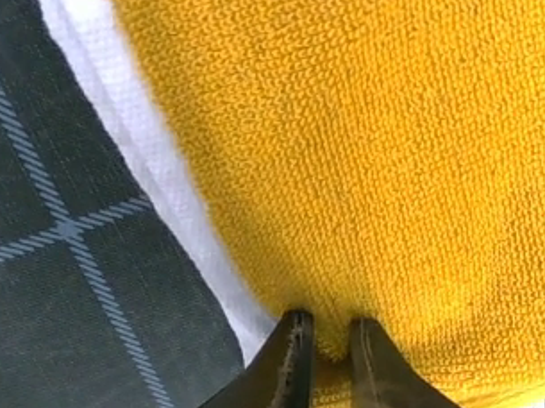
> What's the depth of pixel (54, 122) in this frame?
13.3 centimeters
> How far is pixel (252, 399) located from pixel (54, 122)?
6.6 centimeters
> Does the gap between the lens and pixel (88, 77) exceed 5 centimeters?
yes
> Farther one, pixel (383, 391) or pixel (276, 27)?
pixel (276, 27)
> Which is further into the scene, pixel (349, 201) or pixel (252, 399)?
pixel (349, 201)
> 8 centimeters: is pixel (211, 340) farther than that from the camera?
yes
